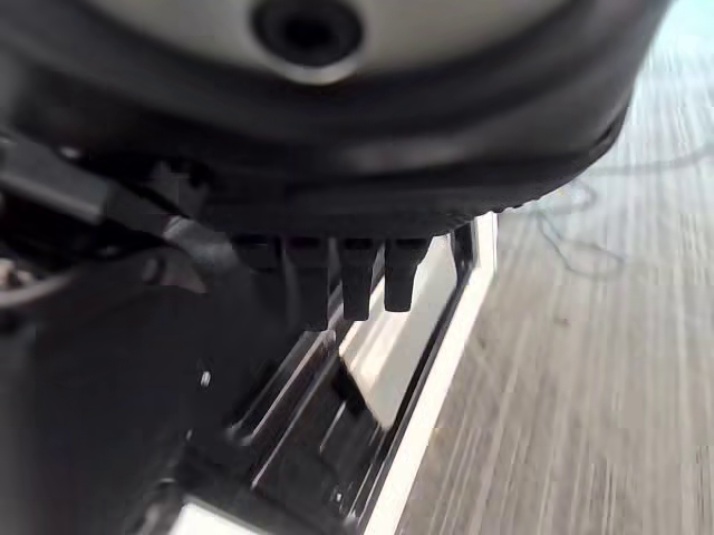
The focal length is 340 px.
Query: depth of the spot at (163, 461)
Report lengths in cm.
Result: It's roughly 7.7 cm from the lens.
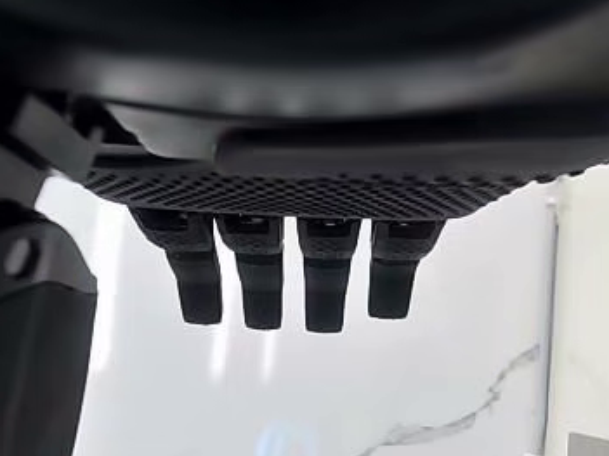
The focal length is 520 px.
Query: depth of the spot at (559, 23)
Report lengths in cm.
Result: It's roughly 5.2 cm from the lens.
